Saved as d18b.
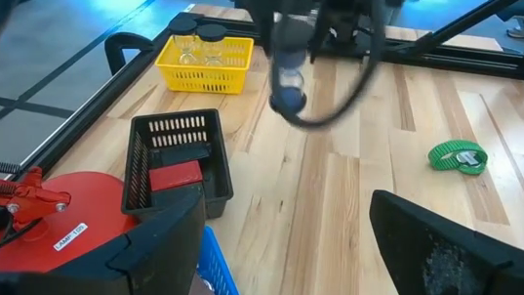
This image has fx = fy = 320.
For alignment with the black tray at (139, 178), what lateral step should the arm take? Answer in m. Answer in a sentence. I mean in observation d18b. With respect to the gripper tips, the lateral displacement of the black tray at (139, 178) is 0.155 m to the left.
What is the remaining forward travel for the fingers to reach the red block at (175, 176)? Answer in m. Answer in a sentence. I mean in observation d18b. The forward distance from the fingertips along the approach axis to the red block at (175, 176) is 0.259 m.
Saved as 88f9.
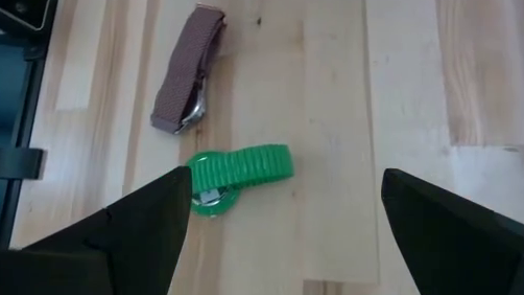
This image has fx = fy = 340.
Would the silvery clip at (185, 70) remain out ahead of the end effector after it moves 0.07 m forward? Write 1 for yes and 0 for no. 1
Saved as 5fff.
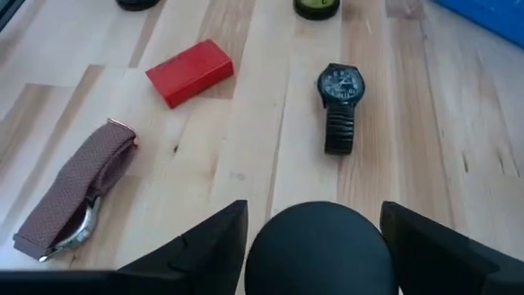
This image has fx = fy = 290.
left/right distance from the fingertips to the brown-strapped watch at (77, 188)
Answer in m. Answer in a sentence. With respect to the gripper tips, the lateral displacement of the brown-strapped watch at (77, 188) is 0.142 m to the left.
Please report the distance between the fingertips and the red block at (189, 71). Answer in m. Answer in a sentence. Measured from the fingertips, the red block at (189, 71) is 0.176 m away.
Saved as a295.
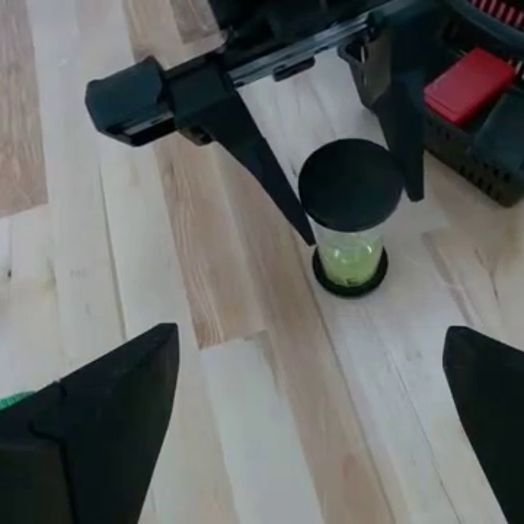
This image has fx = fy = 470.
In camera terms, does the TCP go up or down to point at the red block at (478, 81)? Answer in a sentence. As shown by the wrist cam, the gripper reaches the red block at (478, 81) in aim by moving up.
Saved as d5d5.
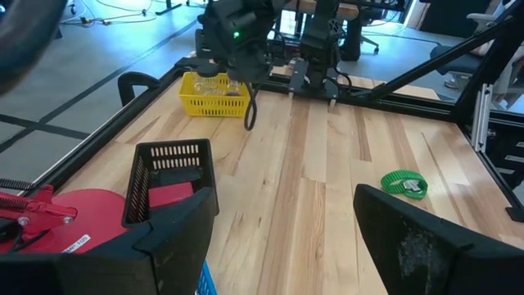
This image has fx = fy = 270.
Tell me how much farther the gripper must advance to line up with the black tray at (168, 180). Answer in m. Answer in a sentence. The forward distance from the fingertips along the approach axis to the black tray at (168, 180) is 0.277 m.
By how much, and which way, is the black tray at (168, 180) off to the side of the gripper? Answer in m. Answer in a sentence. The sideways correction needed to align the end effector with the black tray at (168, 180) is 0.161 m to the left.
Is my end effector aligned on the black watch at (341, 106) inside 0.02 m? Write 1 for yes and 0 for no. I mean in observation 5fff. 0
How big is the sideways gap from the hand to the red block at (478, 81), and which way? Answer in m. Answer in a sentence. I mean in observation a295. Seen from the wrist camera, the red block at (478, 81) is offset from the fingertips by 0.131 m to the right.
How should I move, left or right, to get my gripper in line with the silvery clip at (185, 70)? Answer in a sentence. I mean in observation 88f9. Horizontally, the silvery clip at (185, 70) is offset from the gripper to the left.
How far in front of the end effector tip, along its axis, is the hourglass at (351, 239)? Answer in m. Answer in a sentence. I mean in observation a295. Projected onto the approach axis, the distance from the fingertips to the hourglass at (351, 239) comes to 0.111 m.
